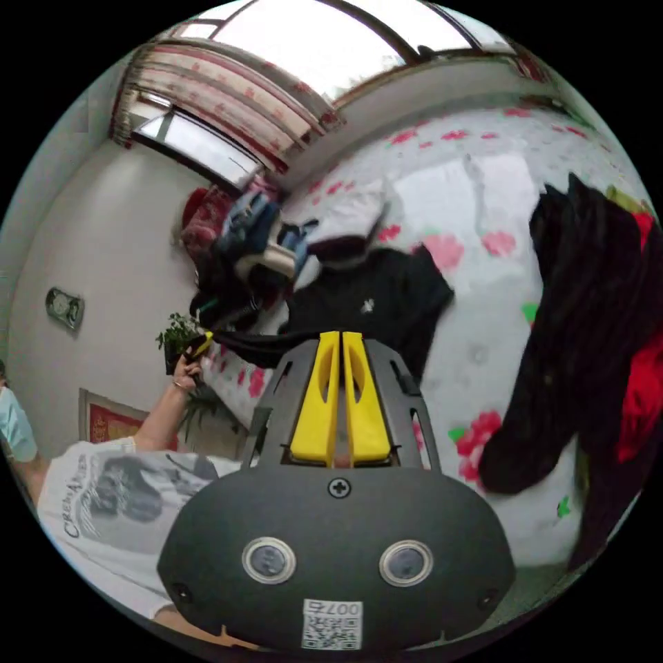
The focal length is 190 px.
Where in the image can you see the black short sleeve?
[377, 301]

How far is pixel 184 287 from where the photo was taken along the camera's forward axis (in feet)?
5.186

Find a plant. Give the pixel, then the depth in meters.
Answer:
(181,333), 1.273 meters

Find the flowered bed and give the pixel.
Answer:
(483, 199)

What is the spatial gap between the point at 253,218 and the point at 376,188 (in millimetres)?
463

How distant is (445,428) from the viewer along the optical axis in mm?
280

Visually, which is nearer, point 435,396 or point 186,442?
point 435,396

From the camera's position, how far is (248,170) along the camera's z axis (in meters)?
1.404

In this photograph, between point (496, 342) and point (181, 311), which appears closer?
point (496, 342)

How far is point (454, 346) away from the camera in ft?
1.050

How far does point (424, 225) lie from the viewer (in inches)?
17.92

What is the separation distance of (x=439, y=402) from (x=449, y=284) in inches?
9.67

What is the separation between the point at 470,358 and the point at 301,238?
0.798 metres

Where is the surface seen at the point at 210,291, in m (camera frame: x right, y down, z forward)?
(-0.545, -0.214, 0.784)

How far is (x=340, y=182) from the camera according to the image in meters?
0.970

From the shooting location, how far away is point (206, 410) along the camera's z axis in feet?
5.419

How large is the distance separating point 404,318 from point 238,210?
0.688 m

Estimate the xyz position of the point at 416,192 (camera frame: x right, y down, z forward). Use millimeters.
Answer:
(297, -501, 520)

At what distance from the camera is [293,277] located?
0.756 m

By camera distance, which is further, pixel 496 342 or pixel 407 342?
pixel 407 342
